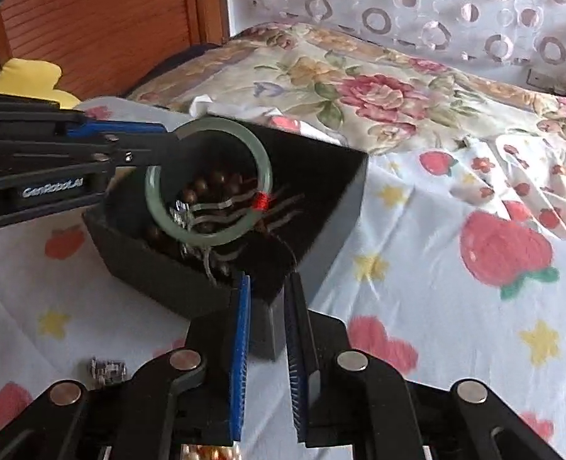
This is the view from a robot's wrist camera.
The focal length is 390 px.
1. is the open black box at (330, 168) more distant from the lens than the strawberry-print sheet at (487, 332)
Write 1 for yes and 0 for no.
1
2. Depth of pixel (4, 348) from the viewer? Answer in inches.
7.7
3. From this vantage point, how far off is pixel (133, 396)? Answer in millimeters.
68
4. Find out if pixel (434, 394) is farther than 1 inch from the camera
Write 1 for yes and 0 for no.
1
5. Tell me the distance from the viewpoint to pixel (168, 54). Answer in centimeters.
113.6
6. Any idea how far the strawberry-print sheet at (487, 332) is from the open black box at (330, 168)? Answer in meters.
0.143
